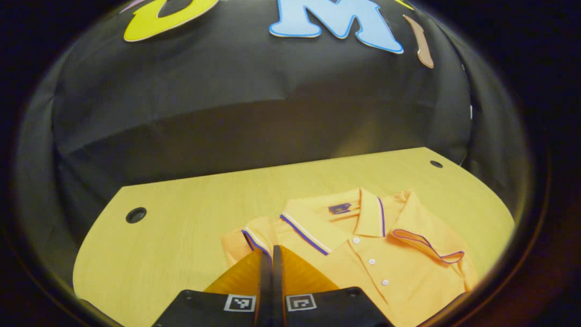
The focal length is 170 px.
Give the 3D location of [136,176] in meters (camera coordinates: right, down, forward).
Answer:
(-0.429, 0.032, 0.335)

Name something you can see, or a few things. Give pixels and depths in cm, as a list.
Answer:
- sleeve (256, 237): 14.4 cm

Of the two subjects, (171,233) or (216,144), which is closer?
(171,233)

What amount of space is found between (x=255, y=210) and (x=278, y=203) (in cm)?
4.5

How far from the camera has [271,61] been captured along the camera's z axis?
32.5 centimetres

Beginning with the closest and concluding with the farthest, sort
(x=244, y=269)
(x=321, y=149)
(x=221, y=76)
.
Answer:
(x=244, y=269) < (x=221, y=76) < (x=321, y=149)

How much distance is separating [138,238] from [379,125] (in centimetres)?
65.4

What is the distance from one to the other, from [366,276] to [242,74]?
459mm

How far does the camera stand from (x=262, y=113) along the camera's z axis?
1.206ft

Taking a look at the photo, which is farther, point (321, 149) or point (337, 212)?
point (321, 149)

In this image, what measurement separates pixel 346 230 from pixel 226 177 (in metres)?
0.285

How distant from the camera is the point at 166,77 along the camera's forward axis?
0.269 meters

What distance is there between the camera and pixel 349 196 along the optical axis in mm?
294

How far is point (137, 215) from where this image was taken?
224mm

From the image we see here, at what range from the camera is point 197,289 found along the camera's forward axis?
0.125 meters

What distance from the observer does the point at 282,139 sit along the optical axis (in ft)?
1.332

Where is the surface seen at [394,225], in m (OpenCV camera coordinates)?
(0.165, 0.105, 0.215)

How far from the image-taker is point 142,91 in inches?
10.21
